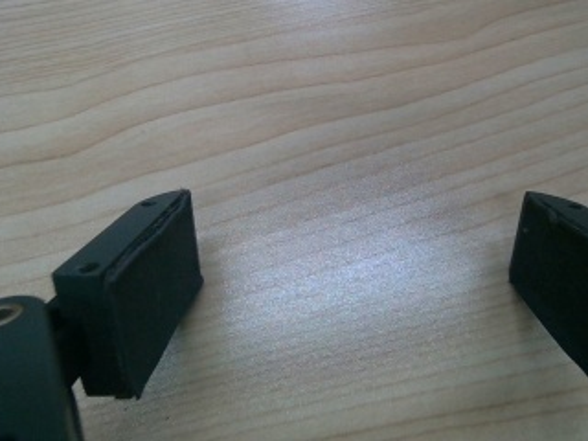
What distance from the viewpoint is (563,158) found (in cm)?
11.2

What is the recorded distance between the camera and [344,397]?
0.091m

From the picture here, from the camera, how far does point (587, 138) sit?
0.377ft

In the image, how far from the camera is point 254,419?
9.1cm

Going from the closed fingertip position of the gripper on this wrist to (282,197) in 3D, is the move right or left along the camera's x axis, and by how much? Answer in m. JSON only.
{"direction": "left", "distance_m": 0.023}

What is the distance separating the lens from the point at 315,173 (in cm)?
11.6

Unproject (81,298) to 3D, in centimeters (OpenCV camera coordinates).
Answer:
(-3.3, 1.2, 6.5)

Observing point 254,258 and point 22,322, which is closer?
point 22,322

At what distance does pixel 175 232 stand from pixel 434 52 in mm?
107

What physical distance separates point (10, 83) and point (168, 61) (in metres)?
0.051

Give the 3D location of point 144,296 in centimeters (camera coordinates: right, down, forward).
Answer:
(-2.6, 1.3, 7.2)

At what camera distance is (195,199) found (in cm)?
11.6

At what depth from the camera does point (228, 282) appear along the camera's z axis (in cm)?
10.5

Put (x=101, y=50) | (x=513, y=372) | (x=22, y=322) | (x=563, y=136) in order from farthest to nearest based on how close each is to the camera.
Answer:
1. (x=101, y=50)
2. (x=563, y=136)
3. (x=513, y=372)
4. (x=22, y=322)

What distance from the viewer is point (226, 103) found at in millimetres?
129

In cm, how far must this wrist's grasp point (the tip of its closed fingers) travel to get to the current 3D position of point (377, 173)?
1.7

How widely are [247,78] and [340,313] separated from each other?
0.082 m

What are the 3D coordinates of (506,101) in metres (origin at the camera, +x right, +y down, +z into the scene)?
(0.069, -0.038, 0.122)

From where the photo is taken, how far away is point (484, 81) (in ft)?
0.414

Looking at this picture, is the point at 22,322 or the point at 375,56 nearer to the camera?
the point at 22,322

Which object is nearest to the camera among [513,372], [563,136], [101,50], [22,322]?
[22,322]

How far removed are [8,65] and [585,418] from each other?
19.7cm

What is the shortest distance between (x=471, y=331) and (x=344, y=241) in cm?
3.9

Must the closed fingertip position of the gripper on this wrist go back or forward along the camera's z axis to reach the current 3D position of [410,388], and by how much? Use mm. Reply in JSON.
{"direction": "back", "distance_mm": 19}

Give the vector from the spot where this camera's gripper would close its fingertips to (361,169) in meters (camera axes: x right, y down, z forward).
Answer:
(0.000, -0.017, 0.006)

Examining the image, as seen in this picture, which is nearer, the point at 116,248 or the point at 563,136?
the point at 116,248

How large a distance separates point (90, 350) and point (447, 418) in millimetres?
74
